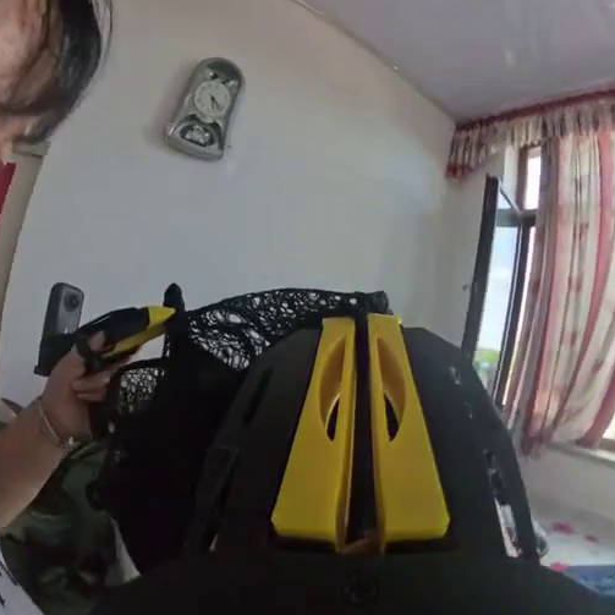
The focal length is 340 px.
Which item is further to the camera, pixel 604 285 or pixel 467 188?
pixel 467 188

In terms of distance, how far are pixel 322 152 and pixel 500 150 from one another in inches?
58.86

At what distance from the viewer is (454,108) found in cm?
250.5

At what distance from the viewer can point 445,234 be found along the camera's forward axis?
8.592 ft

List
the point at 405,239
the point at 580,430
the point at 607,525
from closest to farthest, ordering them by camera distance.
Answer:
the point at 607,525 → the point at 580,430 → the point at 405,239

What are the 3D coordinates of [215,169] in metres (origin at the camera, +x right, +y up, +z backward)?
(-0.487, 0.716, -1.704)

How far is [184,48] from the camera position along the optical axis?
1537mm

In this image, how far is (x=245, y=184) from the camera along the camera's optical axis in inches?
70.51

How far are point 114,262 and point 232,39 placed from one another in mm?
1415

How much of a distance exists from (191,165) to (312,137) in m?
0.765

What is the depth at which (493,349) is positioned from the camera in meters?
2.280

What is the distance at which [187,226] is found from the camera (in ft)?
5.444

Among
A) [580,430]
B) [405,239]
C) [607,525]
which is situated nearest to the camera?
[607,525]

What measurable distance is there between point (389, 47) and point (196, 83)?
1.458 m

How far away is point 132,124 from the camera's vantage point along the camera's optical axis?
1479 millimetres

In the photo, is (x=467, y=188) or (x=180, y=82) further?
(x=467, y=188)

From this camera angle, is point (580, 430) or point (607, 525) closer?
point (607, 525)

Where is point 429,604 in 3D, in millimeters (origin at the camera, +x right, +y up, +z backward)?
(17, -45, -38)

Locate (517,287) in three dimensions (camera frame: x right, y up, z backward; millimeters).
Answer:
(1560, 161, -2267)

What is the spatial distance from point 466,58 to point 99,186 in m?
2.442

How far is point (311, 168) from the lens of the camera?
198.4 cm

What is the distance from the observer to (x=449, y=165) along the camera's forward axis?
103.60 inches

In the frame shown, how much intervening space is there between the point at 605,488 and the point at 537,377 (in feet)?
2.685
